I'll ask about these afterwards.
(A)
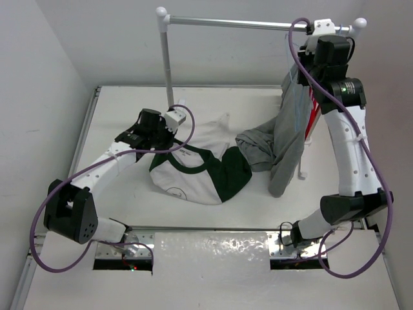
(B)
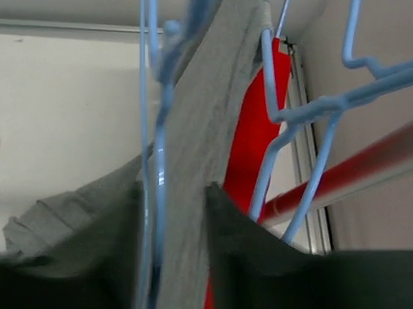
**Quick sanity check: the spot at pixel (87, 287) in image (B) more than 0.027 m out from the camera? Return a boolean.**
true

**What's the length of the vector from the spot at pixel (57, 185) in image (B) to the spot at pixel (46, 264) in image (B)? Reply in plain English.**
~0.494 m

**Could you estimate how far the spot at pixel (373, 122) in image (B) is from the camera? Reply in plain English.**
Somewhere near 0.576 m.

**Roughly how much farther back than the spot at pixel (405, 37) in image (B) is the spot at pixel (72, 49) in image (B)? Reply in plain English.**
Just about 0.081 m.

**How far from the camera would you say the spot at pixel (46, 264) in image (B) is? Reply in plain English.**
About 0.069 m from the camera.

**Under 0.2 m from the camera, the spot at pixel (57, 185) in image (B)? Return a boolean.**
false

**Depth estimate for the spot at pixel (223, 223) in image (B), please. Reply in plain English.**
Roughly 0.100 m from the viewpoint.

